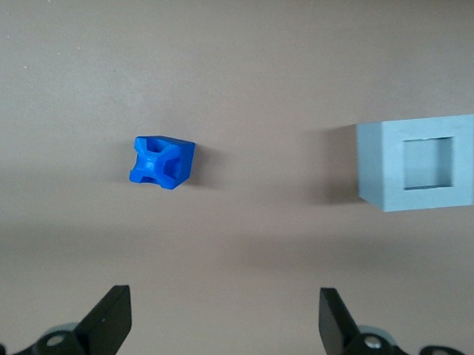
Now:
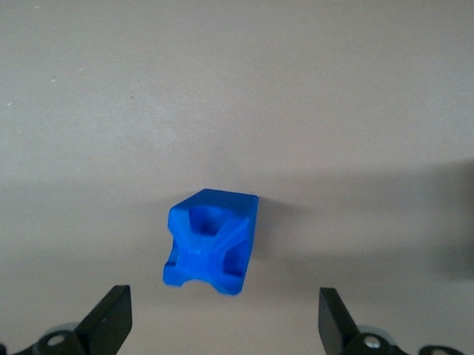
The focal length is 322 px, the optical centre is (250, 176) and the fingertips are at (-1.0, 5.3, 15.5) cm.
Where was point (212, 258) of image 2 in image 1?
[157, 165]
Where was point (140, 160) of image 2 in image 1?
[117, 113]
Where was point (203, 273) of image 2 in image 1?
[152, 173]
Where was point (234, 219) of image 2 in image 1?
[173, 145]
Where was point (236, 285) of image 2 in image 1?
[172, 183]
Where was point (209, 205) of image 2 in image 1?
[159, 139]
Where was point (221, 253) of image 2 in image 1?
[163, 161]
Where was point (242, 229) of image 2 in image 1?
[176, 150]
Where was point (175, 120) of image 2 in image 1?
[143, 89]
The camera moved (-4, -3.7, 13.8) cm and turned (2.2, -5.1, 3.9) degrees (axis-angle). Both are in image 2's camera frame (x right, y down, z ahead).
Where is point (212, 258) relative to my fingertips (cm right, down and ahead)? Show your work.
Match in image 1: (157, 165)
Lens distortion: small
With the camera's turn undone = (157, 165) rotated by (-2.2, 5.1, -3.9) degrees = (187, 183)
Shift in y = 183 − 258 = -75 px
Pixels from centre = 183 − 176 = 7 px
Depth = (focal length × move down − pixels from centre × move ahead) / shift = (322 × (-3.7) − 7 × 13.8) / (-75) = (-1191.4 − 96.6) / (-75) = -1288 / (-75) = 17.2 cm
Right of the camera = (x − centre x) × depth / focal length = (212 − 250) × 17.2 / 322 = -2.0 cm
Down from the camera = (y − centre y) × depth / focal length = (258 − 176) × 17.2 / 322 = 4.4 cm
Offset = (right, down, depth) − fingertips = (-2.0, 4.4, 17.2) − (-1.0, 5.3, 15.5) = (-1.0, -0.9, 1.7) cm
Between the fingers? no
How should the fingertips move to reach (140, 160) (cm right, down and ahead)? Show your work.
Match in image 1: (117, 113)
Lens distortion: small
With the camera's turn undone = (117, 113) rotated by (-2.2, 5.1, -3.9) degrees = (147, 135)
Shift in y = 135 − 160 = -25 px
Pixels from centre = 135 − 176 = -41 px
Depth = (focal length × move down − pixels from centre × move ahead) / shift = (322 × (-3.7) − (-41) × 13.8) / (-25) = (-1191.4 − (-565.8)) / (-25) = -625.6 / (-25) = 25.0 cm
Right of the camera = (x − centre x) × depth / focal length = (140 − 250) × 25.0 / 322 = -8.5 cm
Down from the camera = (y − centre y) × depth / focal length = (160 − 176) × 25.0 / 322 = -1.2 cm
Offset = (right, down, depth) − fingertips = (-8.5, -1.2, 25.0) − (-1.0, 5.3, 15.5) = (-7.5, -6.5, 9.5) cm
Between the fingers? no
